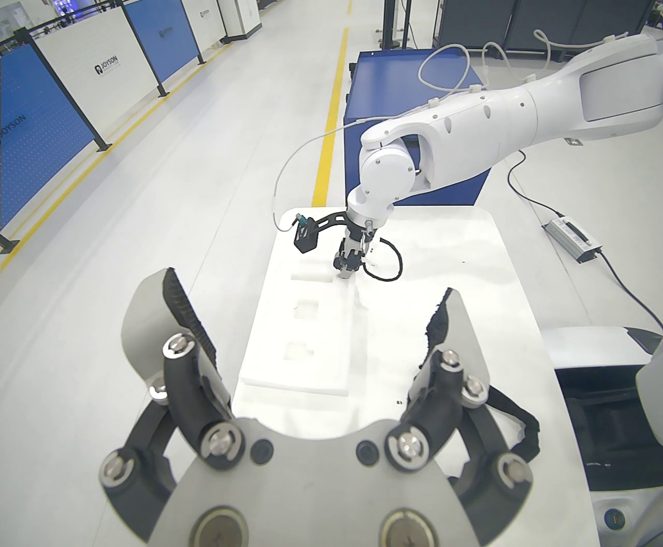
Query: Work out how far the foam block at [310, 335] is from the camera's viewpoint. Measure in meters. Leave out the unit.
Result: 0.492
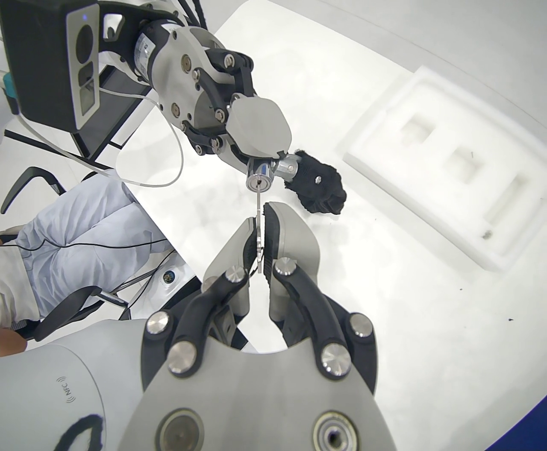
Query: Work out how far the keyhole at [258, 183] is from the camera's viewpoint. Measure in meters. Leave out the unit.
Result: 0.151
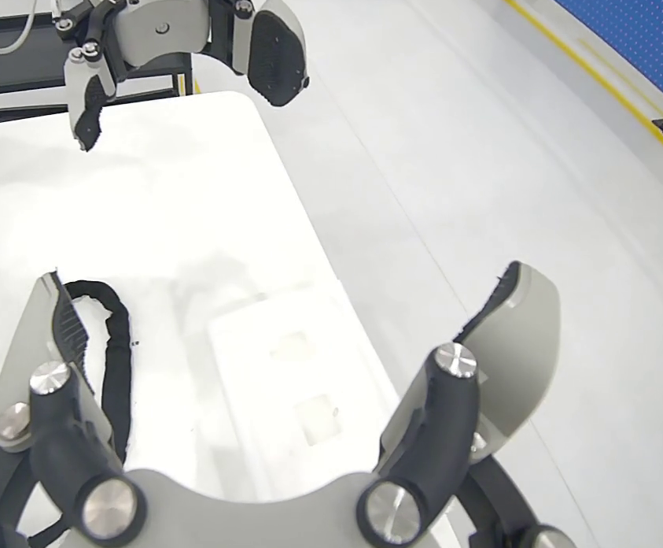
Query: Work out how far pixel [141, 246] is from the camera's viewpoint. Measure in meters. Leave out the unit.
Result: 0.527
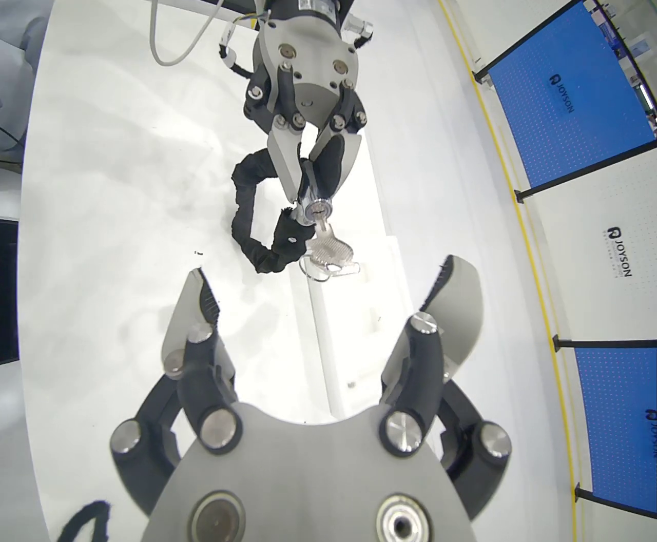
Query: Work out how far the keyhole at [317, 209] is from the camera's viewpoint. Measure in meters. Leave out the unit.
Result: 0.162
